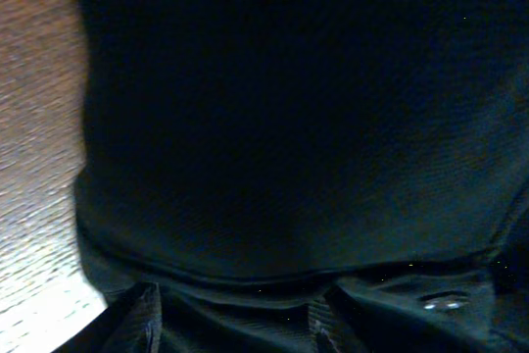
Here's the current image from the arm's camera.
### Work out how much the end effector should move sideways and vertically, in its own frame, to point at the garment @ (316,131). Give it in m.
0.030 m to the right and 0.036 m up

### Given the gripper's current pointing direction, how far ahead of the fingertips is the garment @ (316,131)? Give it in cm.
4.0 cm

